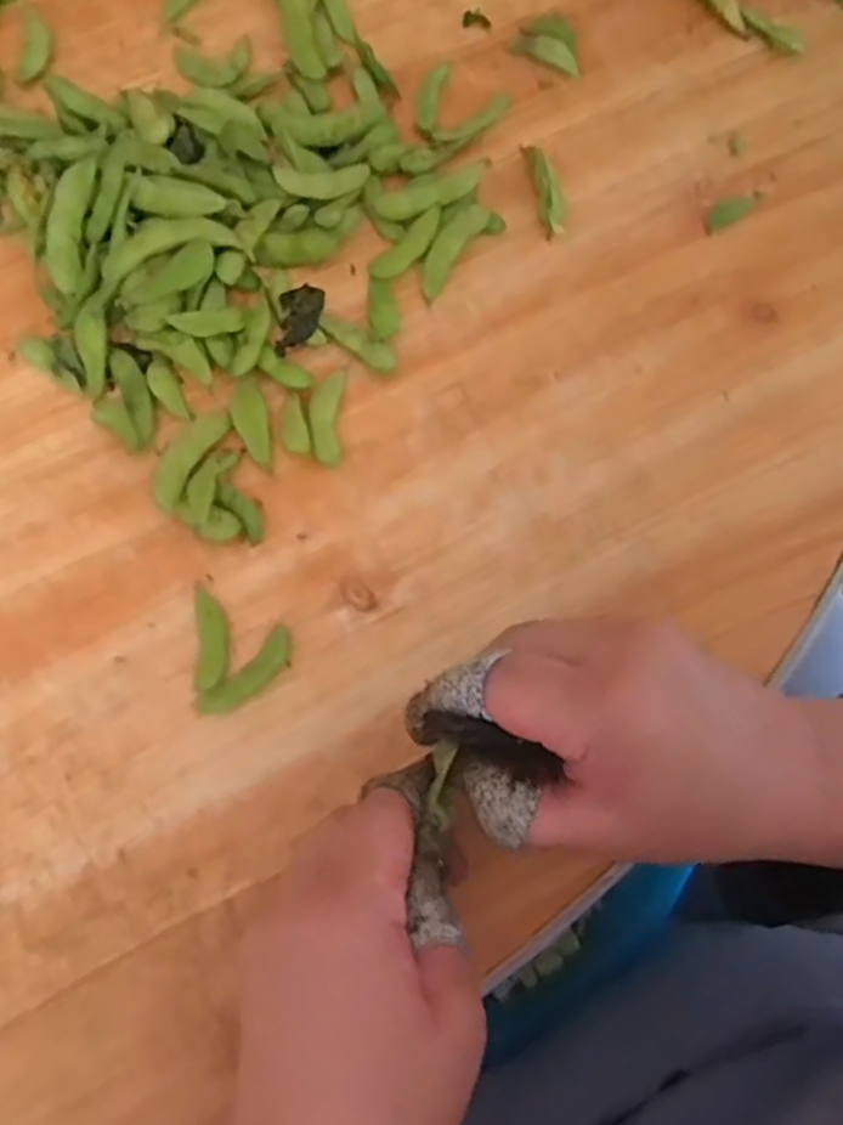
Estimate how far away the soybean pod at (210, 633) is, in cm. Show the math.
Opposite edges: (202, 587), (202, 693)
Real span ≈ 4.5 cm
Span in the image = 693 - 587 = 106 px
Focal length ≈ 810 px
Distance = focal length · real span / span in the image = 810 · 4.5 / 106 = 34.4 cm
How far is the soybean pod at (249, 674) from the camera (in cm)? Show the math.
Opposite edges: (201, 713), (291, 633)
Real span ≈ 5.0 cm
Span in the image = √((291 - 201)² + (713 - 633)²) = 120 px
Distance = focal length · real span / span in the image = 810 · 5.0 / 120 = 33.8 cm
